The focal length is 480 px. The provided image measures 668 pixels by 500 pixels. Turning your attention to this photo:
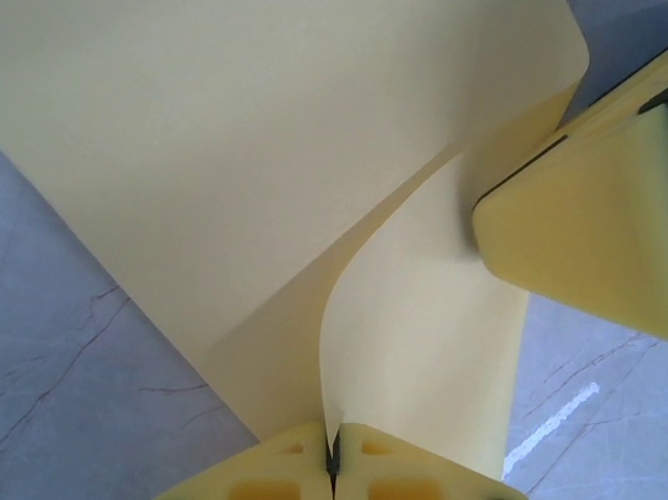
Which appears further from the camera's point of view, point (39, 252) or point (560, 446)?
point (560, 446)

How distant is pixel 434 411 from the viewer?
0.099 m

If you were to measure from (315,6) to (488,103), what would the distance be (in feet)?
0.129

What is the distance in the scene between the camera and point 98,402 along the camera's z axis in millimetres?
78

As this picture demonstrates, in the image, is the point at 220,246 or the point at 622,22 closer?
the point at 220,246

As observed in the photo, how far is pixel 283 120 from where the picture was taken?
0.085 meters

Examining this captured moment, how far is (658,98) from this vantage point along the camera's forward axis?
64 mm

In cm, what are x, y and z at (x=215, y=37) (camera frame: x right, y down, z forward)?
(-1.9, -3.5, 8.0)

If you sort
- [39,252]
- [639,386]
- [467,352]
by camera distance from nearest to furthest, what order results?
[39,252]
[467,352]
[639,386]

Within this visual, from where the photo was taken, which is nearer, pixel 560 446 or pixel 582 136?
pixel 582 136

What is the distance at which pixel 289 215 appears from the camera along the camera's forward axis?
0.086 meters

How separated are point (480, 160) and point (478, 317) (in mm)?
33

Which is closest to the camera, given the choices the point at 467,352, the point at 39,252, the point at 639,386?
the point at 39,252

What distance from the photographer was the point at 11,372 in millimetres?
73

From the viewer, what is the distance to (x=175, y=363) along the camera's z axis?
0.082 meters

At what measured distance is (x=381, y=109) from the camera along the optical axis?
0.297 feet

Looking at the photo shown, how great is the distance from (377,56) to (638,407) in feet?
0.364

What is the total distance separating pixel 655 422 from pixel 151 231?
13.6 cm

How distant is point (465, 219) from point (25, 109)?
7.9cm

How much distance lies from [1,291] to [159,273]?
0.023m

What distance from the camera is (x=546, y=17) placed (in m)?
0.102

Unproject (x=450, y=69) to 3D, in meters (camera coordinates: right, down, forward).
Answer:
(0.023, -0.035, 0.095)

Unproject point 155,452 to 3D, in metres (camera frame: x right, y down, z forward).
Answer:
(-0.031, 0.035, 0.082)
